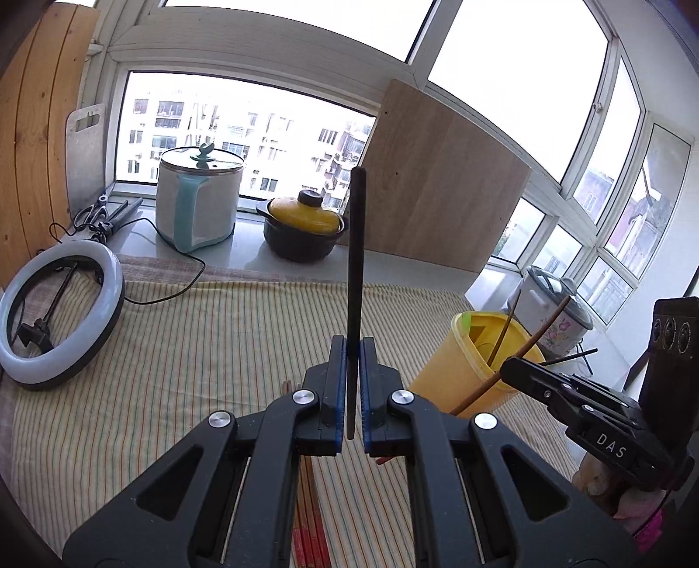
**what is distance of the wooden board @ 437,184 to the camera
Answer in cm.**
about 63.0 centimeters

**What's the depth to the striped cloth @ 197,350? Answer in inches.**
about 10.9 inches

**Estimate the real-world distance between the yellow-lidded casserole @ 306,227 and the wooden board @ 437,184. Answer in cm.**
about 36.5 centimeters

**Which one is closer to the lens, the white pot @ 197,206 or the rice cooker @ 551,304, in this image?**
the white pot

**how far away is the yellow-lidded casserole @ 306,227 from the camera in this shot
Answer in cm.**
about 48.1 centimeters

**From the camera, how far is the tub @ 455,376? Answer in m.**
about 0.262 meters

